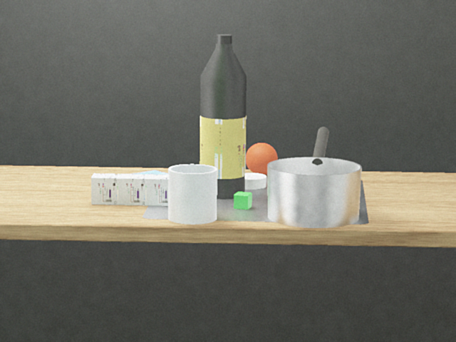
The pot at (x=314, y=192) sits 7.9 ft from the camera.
The bottle at (x=224, y=118) lies at roughly 8.6 ft from the camera.
The point at (x=177, y=209) appears at a camera distance of 8.0 ft.
